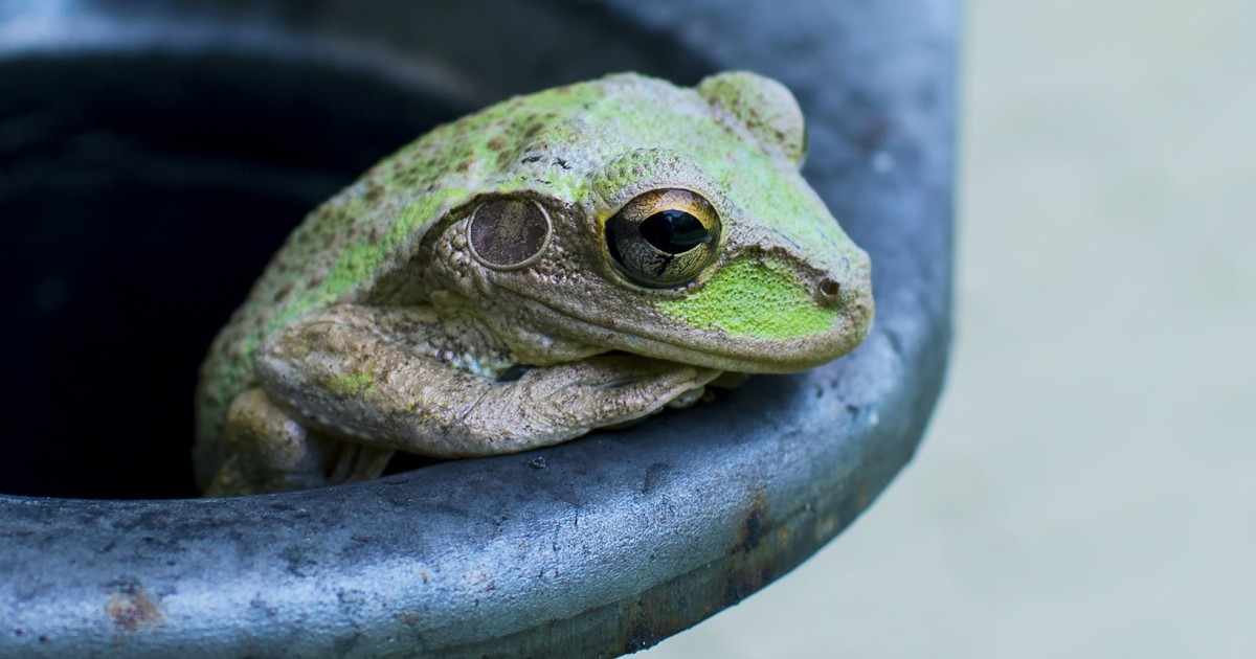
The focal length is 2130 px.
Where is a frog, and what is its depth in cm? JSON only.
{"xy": [535, 287], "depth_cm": 16.8}
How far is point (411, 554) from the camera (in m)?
0.15
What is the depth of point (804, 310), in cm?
16.9
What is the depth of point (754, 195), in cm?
17.1
